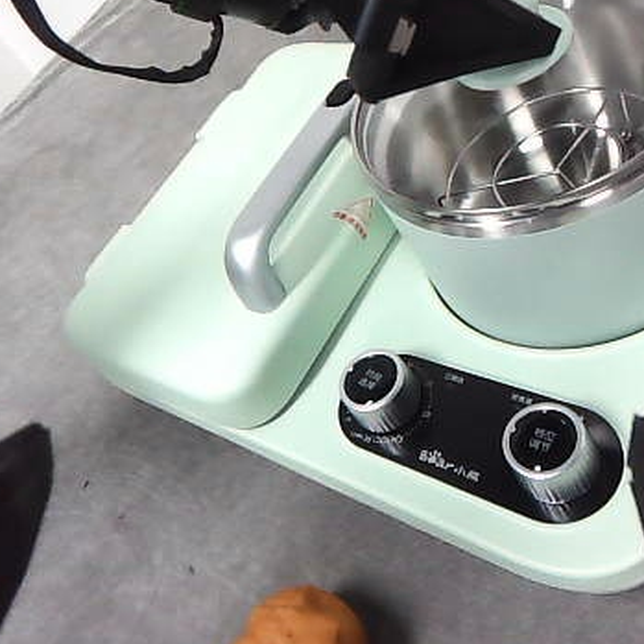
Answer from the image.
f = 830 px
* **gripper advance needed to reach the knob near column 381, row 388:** 21.7 centimeters
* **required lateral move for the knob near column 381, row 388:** right
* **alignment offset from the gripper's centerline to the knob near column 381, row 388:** 1.8 centimeters to the right and 11.9 centimeters down
